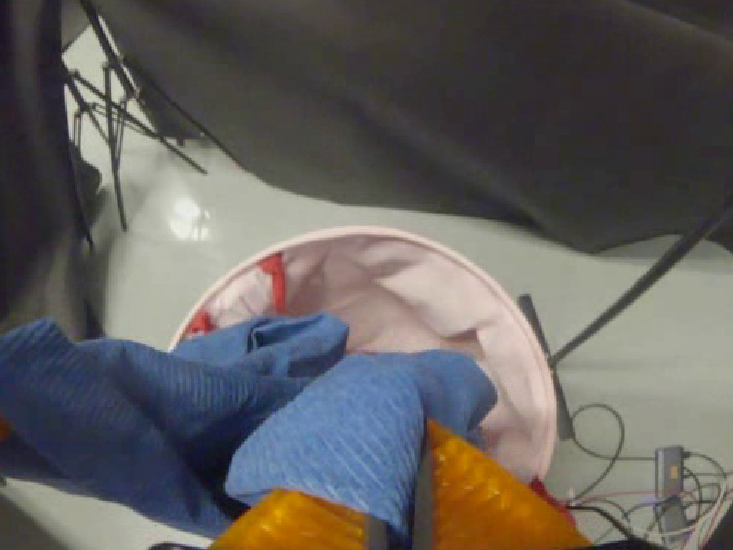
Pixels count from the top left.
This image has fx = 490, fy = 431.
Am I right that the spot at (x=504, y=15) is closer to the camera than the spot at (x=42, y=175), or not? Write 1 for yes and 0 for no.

1

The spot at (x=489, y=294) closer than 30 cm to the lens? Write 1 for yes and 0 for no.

0

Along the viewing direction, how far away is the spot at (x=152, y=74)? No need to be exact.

75 cm

